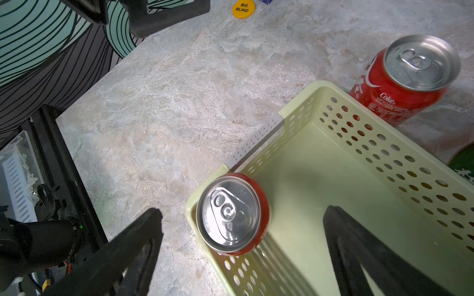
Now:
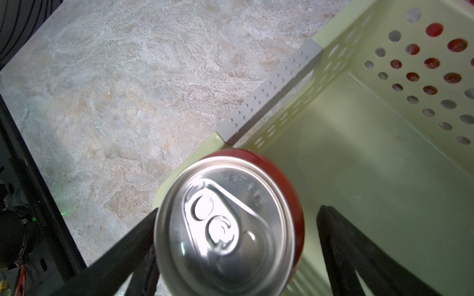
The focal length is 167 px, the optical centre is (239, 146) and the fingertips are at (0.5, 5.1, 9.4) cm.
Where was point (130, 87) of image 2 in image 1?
[160, 128]
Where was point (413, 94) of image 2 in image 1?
[348, 140]
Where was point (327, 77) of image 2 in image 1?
[295, 128]
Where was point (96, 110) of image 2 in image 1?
[134, 145]
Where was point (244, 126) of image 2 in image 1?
[241, 159]
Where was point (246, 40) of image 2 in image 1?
[244, 99]
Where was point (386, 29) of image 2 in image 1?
[324, 103]
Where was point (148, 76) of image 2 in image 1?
[174, 120]
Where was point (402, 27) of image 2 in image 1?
[331, 104]
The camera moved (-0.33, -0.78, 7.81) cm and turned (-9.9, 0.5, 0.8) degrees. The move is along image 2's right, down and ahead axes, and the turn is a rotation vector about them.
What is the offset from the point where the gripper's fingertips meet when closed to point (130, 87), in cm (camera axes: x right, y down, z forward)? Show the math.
Same point in image 1: (160, 128)
Lens distortion: small
Without the rotation = (160, 128) rotated by (9.9, -0.5, -0.8) degrees = (155, 99)
Parallax in x = 155 - 130 = 25 px
Pixels from centre = 155 - 239 = -84 px
Depth = (focal length · move right - pixels from centre · move ahead) / parallax = (167 · (-0.33) - (-84) · 7.81) / 25 = (-55.11 - (-656.04)) / 25 = 600.93 / 25 = 24.0 cm
Right of the camera ≈ -15.8 cm
Down from the camera ≈ -7.9 cm
Offset = (right, down, depth) - fingertips = (-15.8, -7.9, 24.0) - (0.5, 5.1, 9.4) = (-16.3, -13.0, 14.6) cm
Between the fingers? no
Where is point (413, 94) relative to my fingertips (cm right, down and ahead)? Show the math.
Same point in image 1: (348, 140)
Lens distortion: small
Without the rotation = (348, 140) rotated by (9.9, -0.5, -0.8) degrees = (348, 109)
Parallax in x = 348 - 413 = -65 px
Pixels from centre = 348 - 239 = 109 px
Depth = (focal length · move right - pixels from centre · move ahead) / parallax = (167 · (-0.33) - 109 · 7.81) / (-65) = (-55.11 - 851.29) / (-65) = -906.4 / (-65) = 13.9 cm
Right of the camera ≈ 14.5 cm
Down from the camera ≈ -4.0 cm
Offset = (right, down, depth) - fingertips = (14.5, -4.0, 13.9) - (0.5, 5.1, 9.4) = (14.0, -9.1, 4.5) cm
Between the fingers? no
